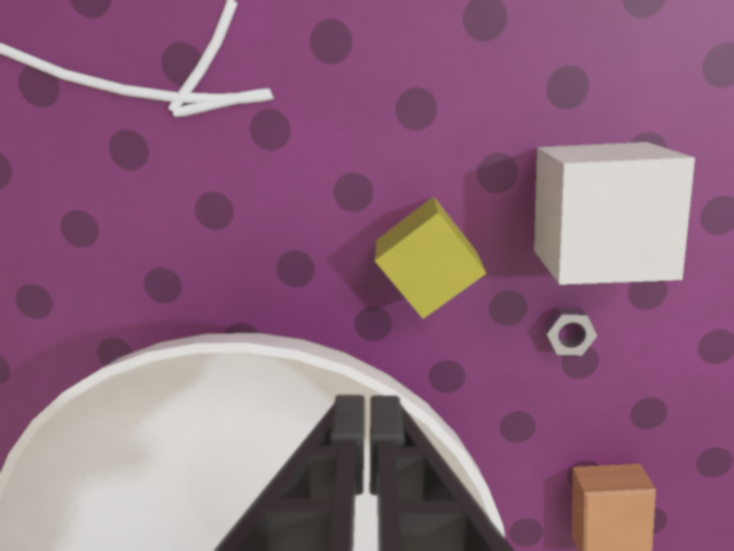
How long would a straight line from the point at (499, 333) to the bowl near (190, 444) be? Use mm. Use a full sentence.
A straight line from the point at (499, 333) to the bowl near (190, 444) would be 134 mm long.
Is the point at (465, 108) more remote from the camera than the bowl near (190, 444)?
No.
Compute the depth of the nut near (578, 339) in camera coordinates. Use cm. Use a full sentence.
Seen from the camera, the nut near (578, 339) lies at a depth of 25.0 cm.
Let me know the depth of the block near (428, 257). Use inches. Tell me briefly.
The block near (428, 257) is at a depth of 8.6 in.
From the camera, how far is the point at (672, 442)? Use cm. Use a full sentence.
From the viewpoint of this photo, the point at (672, 442) is 26.7 cm away.
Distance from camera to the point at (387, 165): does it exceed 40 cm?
No.
